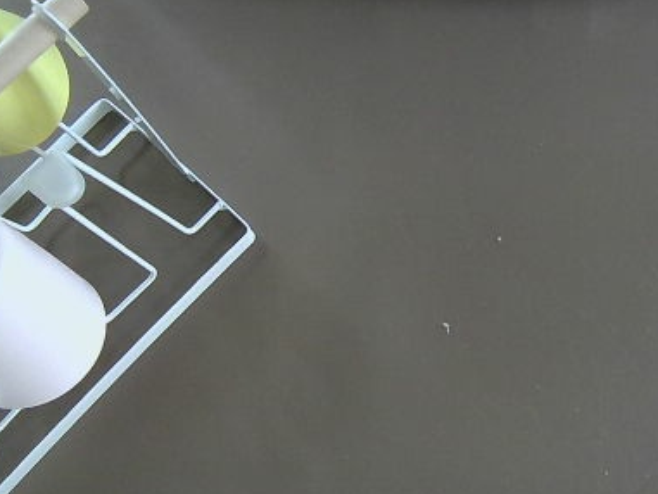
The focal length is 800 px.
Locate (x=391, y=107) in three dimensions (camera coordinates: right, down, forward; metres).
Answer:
(0.040, -0.088, 0.513)

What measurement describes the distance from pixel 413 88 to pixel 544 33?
0.304 feet

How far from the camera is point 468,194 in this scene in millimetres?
490

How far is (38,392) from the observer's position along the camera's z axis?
0.39 metres

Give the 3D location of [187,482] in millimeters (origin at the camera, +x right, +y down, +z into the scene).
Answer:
(-80, 134, 462)

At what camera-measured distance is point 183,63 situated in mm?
540

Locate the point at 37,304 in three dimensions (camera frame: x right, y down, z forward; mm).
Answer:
(-124, 25, 358)

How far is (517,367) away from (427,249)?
0.291 feet

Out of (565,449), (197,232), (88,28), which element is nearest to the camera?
(565,449)

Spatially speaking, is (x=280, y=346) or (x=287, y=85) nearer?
(x=280, y=346)

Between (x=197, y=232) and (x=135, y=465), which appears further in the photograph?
(x=197, y=232)

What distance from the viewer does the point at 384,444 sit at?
453mm

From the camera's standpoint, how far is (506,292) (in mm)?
469

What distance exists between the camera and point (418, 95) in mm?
513

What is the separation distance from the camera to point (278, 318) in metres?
0.48

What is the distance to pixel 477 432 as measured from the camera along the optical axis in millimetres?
448

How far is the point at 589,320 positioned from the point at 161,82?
1.013ft

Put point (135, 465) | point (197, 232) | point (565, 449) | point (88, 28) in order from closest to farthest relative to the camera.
point (565, 449)
point (135, 465)
point (197, 232)
point (88, 28)

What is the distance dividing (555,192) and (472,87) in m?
0.09

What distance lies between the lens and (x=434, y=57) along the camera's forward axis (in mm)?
520

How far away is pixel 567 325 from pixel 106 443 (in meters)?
0.28

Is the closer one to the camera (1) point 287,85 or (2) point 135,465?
(2) point 135,465

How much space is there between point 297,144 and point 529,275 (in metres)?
0.17
